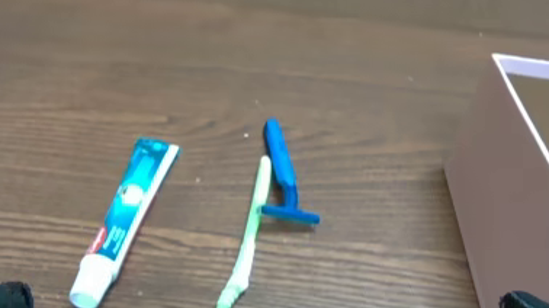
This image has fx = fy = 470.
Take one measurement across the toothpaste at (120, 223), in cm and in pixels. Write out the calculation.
Actual size ≈ 2.1 cm
Edge pixels: (106, 216), (137, 232)
Apparent size = sqrt((137 - 106)^2 + (232 - 216)^2) = 35 px
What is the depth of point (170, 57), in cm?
48.5
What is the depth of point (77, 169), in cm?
34.4
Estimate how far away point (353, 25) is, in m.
0.591
